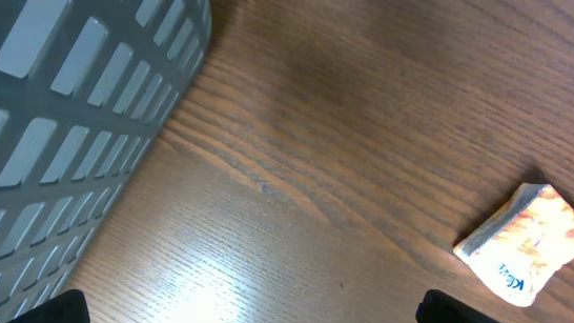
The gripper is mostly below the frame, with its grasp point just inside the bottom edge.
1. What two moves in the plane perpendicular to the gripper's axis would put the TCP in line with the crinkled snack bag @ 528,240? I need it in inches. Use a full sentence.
To center the crinkled snack bag @ 528,240 on the tool axis, the gripper moves 7.5 in right and 2.4 in down.
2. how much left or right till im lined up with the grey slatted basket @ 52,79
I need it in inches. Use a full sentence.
The side offset from the fingertips to the grey slatted basket @ 52,79 works out to 2.6 in left.
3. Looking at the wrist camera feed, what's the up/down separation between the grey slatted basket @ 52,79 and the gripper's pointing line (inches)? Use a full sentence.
The vertical component of the grey slatted basket @ 52,79's offset from the gripper axis, in the wrist image, is 2.2 in up.
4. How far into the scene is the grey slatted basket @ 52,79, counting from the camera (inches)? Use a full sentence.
The distance between the camera and the grey slatted basket @ 52,79 comes out to 4.5 in.
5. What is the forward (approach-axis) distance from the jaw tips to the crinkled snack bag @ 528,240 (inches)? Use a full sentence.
Moving straight along its axis, the tool tip reaches the level of the crinkled snack bag @ 528,240 after 4.8 in.
